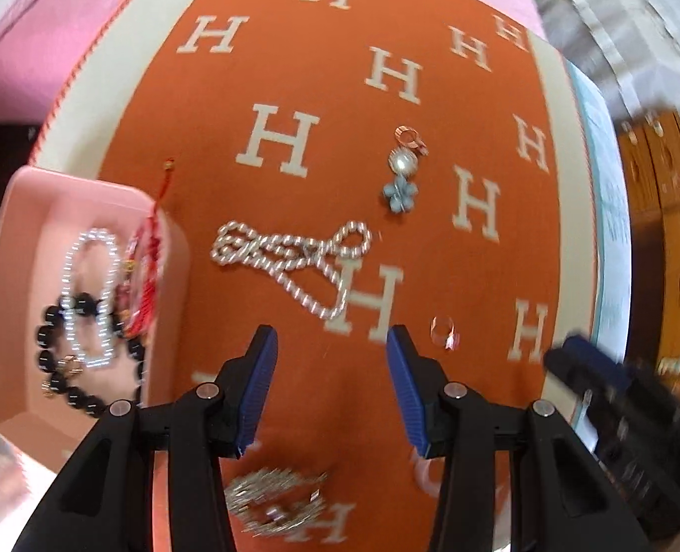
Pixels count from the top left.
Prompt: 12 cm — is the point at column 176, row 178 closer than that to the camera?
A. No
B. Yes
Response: A.

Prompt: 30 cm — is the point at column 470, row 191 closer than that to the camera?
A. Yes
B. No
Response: A.

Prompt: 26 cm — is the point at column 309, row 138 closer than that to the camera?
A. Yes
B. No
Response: A.

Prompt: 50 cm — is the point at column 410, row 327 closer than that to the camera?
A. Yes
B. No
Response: A.

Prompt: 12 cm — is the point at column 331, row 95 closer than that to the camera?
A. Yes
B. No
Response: B.

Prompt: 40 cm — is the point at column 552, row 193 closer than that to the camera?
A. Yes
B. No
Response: A.

